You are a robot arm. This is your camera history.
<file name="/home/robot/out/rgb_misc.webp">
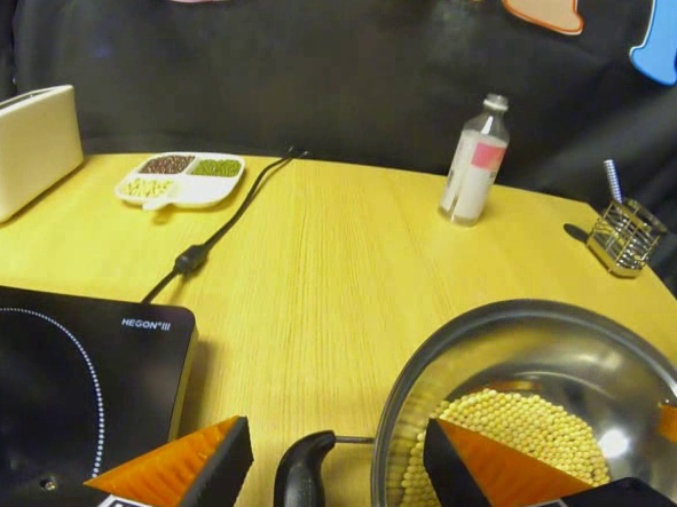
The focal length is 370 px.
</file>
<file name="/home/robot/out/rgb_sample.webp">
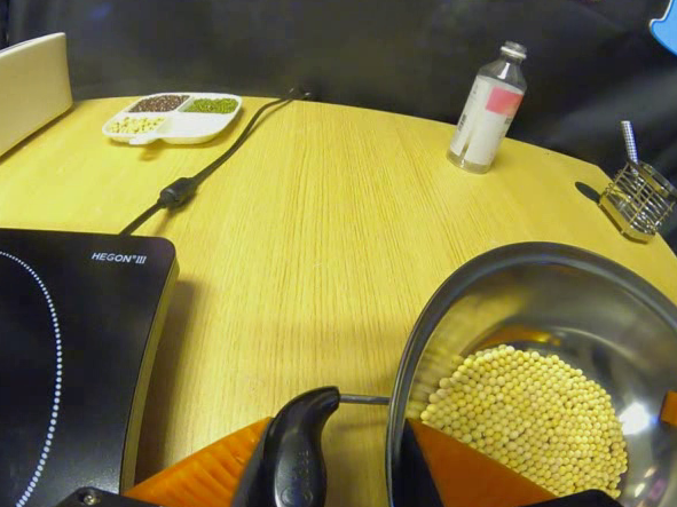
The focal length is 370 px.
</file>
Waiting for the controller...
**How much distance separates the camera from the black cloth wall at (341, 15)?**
41.0 centimeters from the camera.

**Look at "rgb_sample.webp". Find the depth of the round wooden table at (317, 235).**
The round wooden table at (317, 235) sits about 27.5 centimeters away.

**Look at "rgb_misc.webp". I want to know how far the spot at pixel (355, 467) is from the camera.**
The camera is 18.2 centimeters from the spot at pixel (355, 467).

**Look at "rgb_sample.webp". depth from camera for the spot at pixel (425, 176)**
37.3 centimeters from the camera.

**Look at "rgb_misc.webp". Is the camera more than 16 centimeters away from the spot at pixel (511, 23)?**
yes

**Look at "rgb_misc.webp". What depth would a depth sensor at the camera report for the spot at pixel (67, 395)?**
Close to 13.8 centimeters.

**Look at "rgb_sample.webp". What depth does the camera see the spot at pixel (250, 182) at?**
Estimated at 31.7 centimeters.

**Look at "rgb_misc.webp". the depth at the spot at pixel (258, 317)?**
I'd say 27.6 centimeters.

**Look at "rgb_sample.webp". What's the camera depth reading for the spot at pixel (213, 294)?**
Depth: 21.8 centimeters.

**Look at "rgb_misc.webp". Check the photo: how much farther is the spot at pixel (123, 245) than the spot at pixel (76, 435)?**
Something like 21.0 centimeters.

